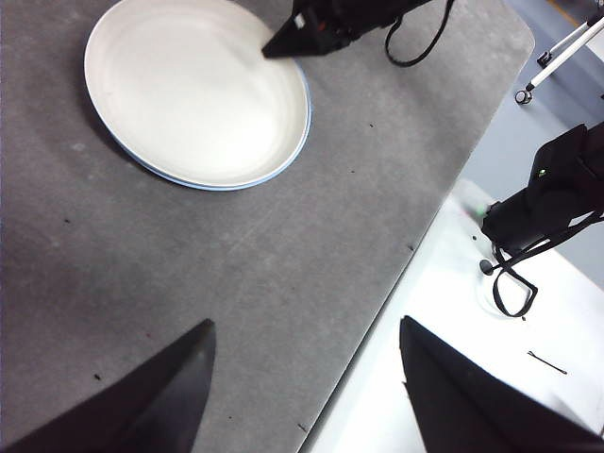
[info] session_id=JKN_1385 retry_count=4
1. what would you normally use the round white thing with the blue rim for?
it's normally used for serving or eating food.
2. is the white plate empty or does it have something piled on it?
the plate is empty.
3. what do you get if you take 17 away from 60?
43
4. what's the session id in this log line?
the session id is JKN_1385.
5. Looking through the wrist camera, do I go up or down to face the white plate at x=188, y=90 head-on?
up
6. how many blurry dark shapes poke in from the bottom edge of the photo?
there are two of them.
